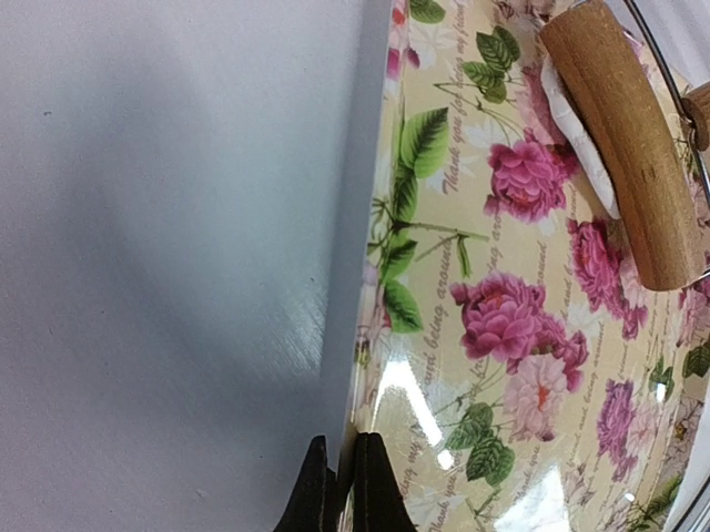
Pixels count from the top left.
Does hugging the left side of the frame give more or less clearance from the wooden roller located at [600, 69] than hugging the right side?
More

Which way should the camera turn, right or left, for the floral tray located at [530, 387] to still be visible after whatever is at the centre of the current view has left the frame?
Right

